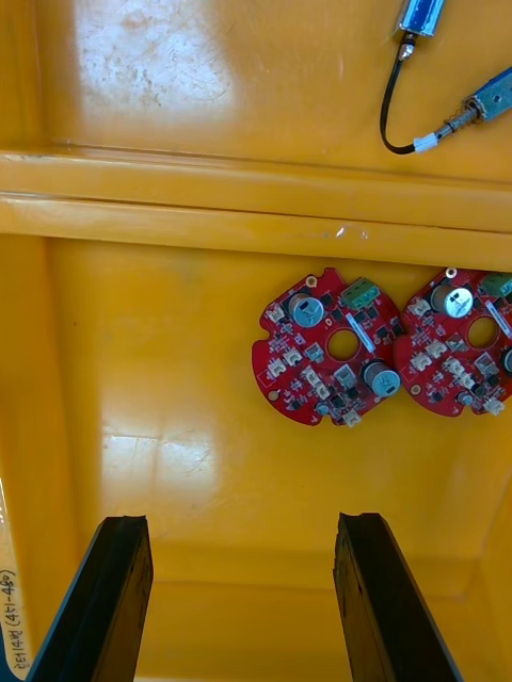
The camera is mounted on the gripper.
Of the spot at pixel (353, 152) and the spot at pixel (90, 536), the one farther from the camera is the spot at pixel (90, 536).
Along the camera's viewing axis, the spot at pixel (354, 354) is 24.6 cm out.
The image puts the spot at pixel (454, 322) at a depth of 23.6 cm.
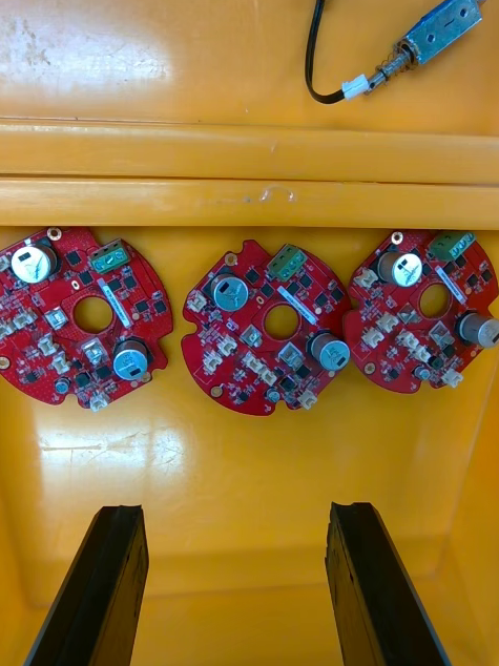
Of the spot at pixel (318, 635) and the spot at pixel (413, 211), the one farther from the camera is the spot at pixel (318, 635).
Along the camera's viewing axis, the spot at pixel (165, 412) is 23.8 cm out.
The image puts the spot at pixel (116, 32) at a depth of 16.7 cm.
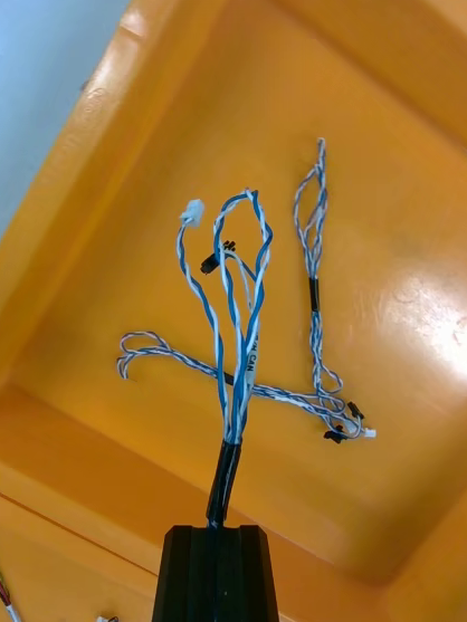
Along the camera's viewing axis, the spot at pixel (189, 447) is 28.4 cm out.
The image puts the spot at pixel (124, 577) at a depth of 22.6 cm.
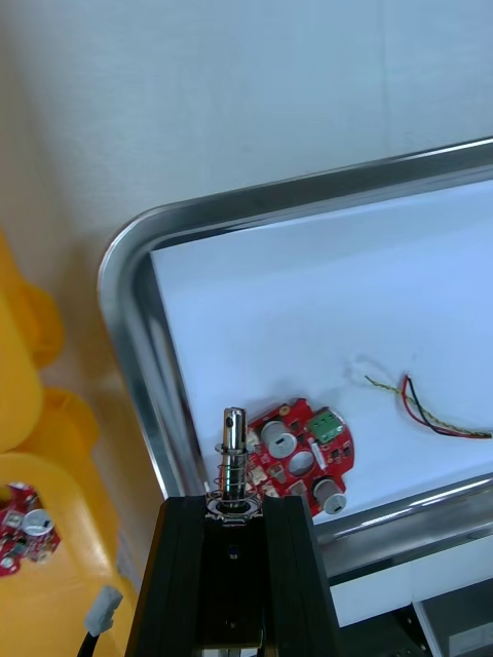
Along the camera's viewing axis, the spot at pixel (330, 408) is 25.0 cm out.
The image puts the spot at pixel (305, 336) at a depth of 23.1 cm.
